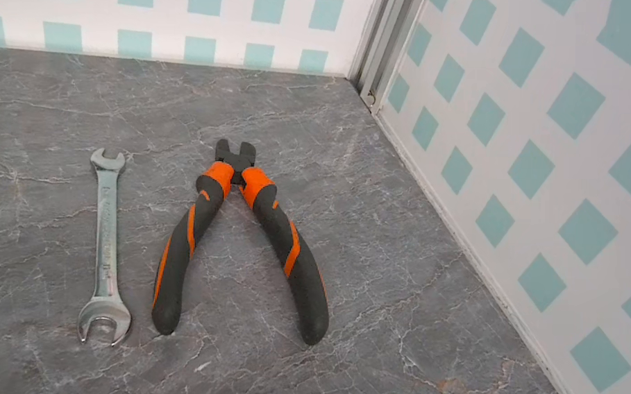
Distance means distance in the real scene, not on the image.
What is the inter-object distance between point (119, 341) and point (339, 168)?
0.701 feet

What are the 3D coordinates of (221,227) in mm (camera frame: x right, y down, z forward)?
(-60, 18, 286)

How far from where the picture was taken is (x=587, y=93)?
0.326 m

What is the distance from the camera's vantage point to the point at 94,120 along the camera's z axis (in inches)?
12.81

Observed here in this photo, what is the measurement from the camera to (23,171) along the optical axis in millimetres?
269

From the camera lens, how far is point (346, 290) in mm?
280

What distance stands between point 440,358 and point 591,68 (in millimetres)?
200

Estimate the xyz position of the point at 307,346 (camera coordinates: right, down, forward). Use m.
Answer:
(-0.006, 0.075, 0.242)

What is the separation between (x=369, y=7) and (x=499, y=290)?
0.936 ft

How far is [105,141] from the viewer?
1.024 ft

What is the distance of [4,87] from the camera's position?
1.056 ft

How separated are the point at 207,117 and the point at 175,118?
0.98 inches

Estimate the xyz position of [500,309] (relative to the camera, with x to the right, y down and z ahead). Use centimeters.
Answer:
(11.8, 6.9, 30.8)

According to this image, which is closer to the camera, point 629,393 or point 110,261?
point 110,261

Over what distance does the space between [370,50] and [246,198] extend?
261 millimetres

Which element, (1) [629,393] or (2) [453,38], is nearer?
(1) [629,393]

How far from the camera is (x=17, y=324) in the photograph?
20.0 centimetres

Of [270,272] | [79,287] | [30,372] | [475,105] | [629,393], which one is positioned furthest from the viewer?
[475,105]

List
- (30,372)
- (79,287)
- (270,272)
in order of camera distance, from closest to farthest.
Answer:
(30,372) → (79,287) → (270,272)

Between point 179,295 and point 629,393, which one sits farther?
point 629,393

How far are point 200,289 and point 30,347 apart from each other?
0.281 ft

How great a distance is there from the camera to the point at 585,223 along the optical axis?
32.6cm

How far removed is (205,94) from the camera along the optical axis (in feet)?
1.288
